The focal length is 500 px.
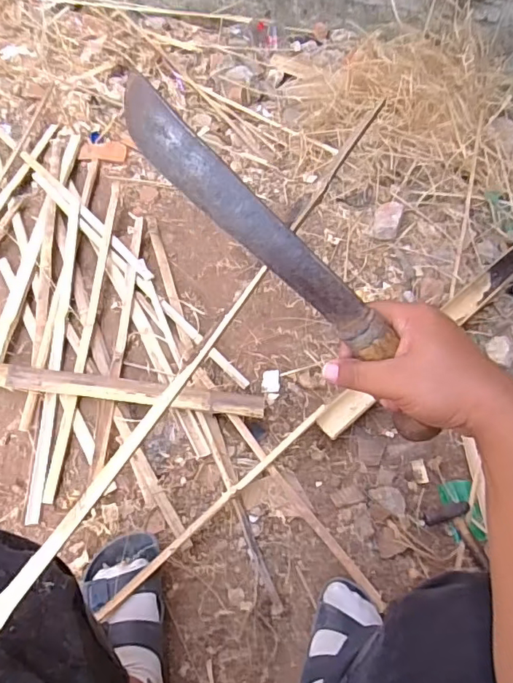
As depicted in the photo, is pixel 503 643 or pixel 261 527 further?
pixel 261 527

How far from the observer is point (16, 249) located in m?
1.100

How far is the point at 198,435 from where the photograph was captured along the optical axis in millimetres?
872

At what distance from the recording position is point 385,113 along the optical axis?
136.1 centimetres

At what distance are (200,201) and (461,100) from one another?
4.469ft

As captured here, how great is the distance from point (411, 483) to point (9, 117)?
138.9 centimetres

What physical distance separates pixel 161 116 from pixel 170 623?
684 mm

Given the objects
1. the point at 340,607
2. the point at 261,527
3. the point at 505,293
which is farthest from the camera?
the point at 505,293

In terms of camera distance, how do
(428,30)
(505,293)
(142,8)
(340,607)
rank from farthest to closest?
(142,8), (428,30), (505,293), (340,607)

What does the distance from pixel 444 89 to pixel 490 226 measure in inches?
18.04

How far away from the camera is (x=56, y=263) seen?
3.486ft

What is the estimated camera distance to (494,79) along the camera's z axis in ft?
4.843

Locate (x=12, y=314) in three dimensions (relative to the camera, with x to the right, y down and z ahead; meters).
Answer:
(-0.484, -0.053, 0.989)

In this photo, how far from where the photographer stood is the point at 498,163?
4.299 ft

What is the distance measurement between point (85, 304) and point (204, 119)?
0.722 meters

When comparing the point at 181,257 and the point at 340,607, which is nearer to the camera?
the point at 340,607

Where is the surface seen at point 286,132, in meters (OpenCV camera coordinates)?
(0.084, -0.579, 1.381)

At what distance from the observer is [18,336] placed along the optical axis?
0.971 m

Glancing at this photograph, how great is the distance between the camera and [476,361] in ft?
1.099

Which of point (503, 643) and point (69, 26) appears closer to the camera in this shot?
point (503, 643)

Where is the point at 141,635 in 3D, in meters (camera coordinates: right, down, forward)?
(-0.148, 0.377, 0.640)

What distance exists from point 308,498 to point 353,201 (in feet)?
2.698

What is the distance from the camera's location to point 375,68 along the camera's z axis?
4.445 ft
